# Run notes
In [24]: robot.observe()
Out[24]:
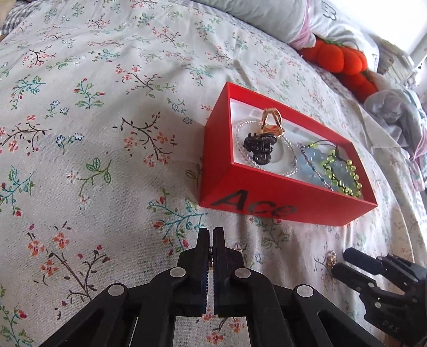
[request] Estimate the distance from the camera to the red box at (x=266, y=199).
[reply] approximately 13.6 centimeters
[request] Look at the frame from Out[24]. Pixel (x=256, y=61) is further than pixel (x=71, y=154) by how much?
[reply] approximately 24.8 centimeters
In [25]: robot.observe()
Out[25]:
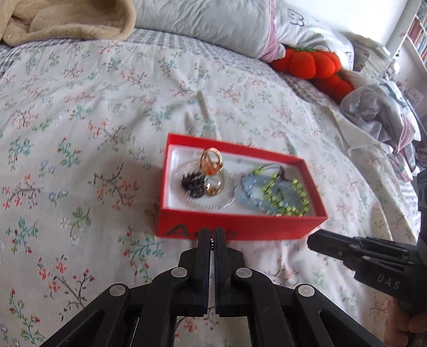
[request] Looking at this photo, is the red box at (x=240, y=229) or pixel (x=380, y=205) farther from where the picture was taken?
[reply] pixel (x=380, y=205)
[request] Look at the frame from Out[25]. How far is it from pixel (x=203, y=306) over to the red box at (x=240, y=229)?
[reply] approximately 11.9 centimeters
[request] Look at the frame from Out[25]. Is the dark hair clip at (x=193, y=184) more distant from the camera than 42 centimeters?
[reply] no
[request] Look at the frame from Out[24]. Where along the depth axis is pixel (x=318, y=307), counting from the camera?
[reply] approximately 5.3 centimeters
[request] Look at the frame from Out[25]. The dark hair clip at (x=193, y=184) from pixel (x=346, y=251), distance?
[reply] approximately 15.4 centimeters
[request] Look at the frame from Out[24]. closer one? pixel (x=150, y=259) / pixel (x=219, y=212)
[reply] pixel (x=150, y=259)
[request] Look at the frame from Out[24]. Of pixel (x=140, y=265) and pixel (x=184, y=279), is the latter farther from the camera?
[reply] no
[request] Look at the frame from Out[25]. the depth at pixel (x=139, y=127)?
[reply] approximately 25.3 centimeters
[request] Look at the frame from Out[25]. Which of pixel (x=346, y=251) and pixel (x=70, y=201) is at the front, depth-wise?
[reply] pixel (x=346, y=251)
